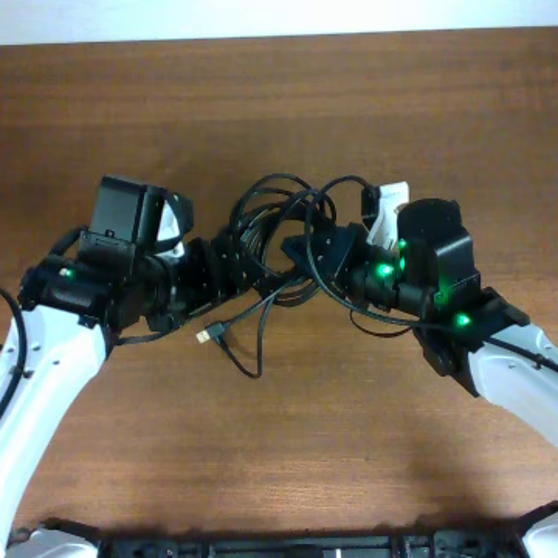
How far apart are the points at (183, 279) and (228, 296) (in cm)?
4.9
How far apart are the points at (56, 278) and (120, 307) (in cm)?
5.3
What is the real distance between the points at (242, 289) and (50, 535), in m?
0.297
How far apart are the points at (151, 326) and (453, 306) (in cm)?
30.1
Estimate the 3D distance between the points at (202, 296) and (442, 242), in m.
0.234
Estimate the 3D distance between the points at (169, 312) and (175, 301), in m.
0.015
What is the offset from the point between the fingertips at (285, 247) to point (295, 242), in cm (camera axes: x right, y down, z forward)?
1.0, -0.5, -1.1
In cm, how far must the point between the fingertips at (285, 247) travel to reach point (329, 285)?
9.5
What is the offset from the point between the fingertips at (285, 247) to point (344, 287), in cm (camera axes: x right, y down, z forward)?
5.8, 4.4, -7.6
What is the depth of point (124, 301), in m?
0.551
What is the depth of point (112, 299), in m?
0.543
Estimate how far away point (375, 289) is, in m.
0.708
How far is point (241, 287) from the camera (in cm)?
69.0
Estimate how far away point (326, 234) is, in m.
0.761
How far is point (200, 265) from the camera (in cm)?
69.2
